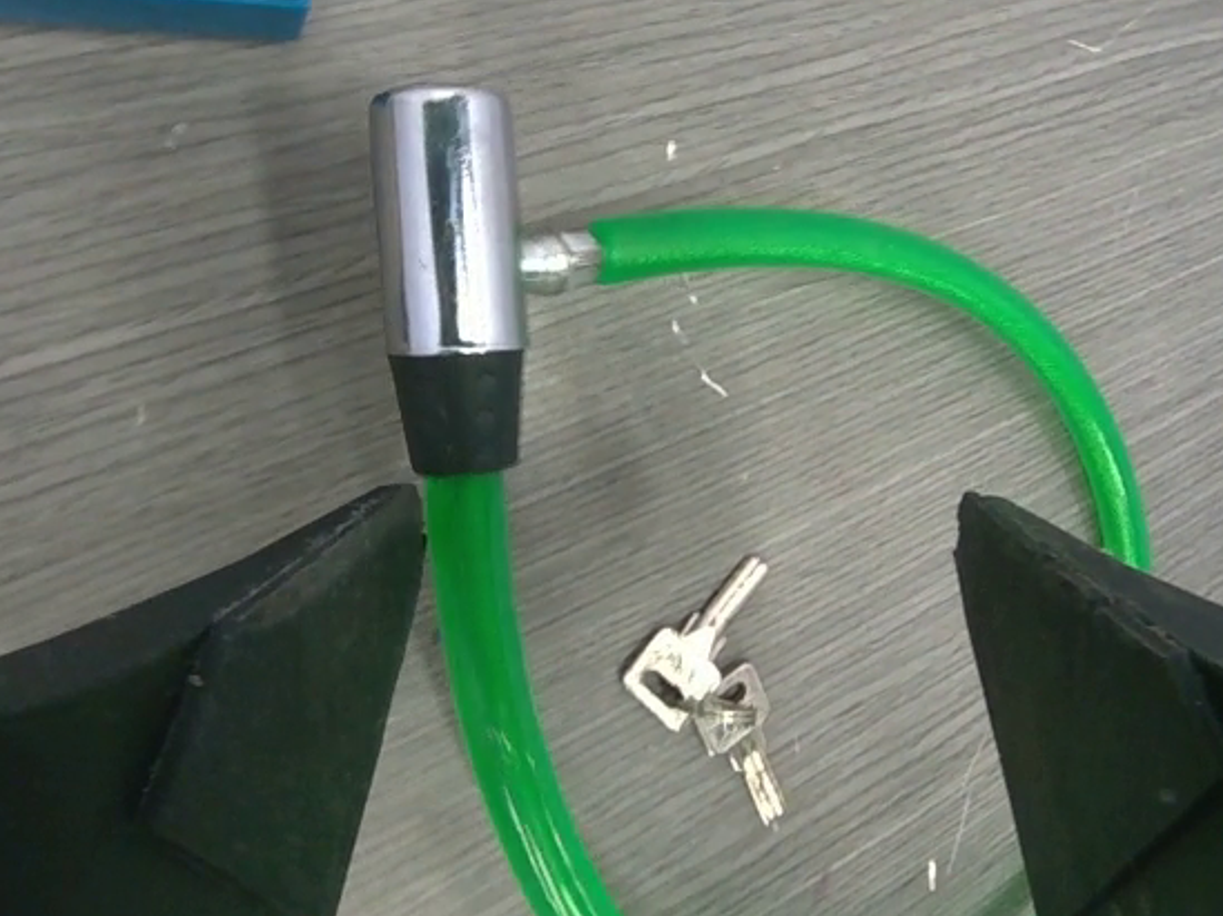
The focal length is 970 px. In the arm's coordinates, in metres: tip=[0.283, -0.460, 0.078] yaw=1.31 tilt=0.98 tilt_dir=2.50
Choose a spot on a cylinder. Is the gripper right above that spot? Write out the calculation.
Cylinder: pixel (437, 128)
Where the gripper would land: (558, 491)
Gap right in the image ≈ -0.036 m
Gap up in the image ≈ 0.058 m
Image right, in the arm's axes = (cos(yaw), sin(yaw)) = (cos(1.31), sin(1.31)) = (0.258, 0.966)
Image up, in the arm's axes = (-sin(yaw), cos(yaw)) = (-0.966, 0.258)
Move = gap right × image right + gap up × image up = -0.036 × (0.258, 0.966) + 0.058 × (-0.966, 0.258) = (-0.065, -0.020) m
New position = tip + move = (0.283, -0.460) + (-0.065, -0.020) = (0.218, -0.480) m
Distance to move = √((-0.065)² + (-0.020)²) = 0.068 m
Lined up (within 0.02 m)? 0.068 ≥ 0.02, so no
